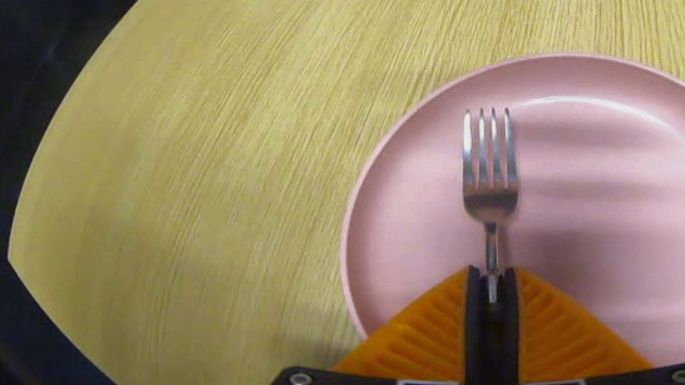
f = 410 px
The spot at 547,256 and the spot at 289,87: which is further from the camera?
the spot at 289,87
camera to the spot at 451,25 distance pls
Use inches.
about 9.6 inches
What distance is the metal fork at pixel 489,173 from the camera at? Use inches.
about 6.8 inches
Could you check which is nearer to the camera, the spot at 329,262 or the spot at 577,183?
the spot at 577,183
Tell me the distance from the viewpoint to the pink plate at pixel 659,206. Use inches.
about 5.9 inches
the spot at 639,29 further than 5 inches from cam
yes
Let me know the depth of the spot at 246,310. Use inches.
about 8.1 inches
